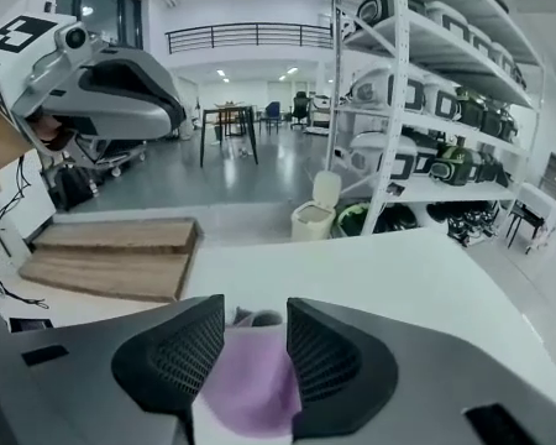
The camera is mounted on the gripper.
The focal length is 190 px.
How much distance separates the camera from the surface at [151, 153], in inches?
Estimated at 111.9 in.
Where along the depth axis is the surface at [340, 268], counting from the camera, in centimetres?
It's 32.8 cm away.
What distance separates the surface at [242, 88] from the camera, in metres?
5.411 m or so.
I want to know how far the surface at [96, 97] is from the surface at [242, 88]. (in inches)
About 278.1 in apart.
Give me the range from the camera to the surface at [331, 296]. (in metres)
Approximately 0.280 m.
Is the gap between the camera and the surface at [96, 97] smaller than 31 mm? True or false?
false
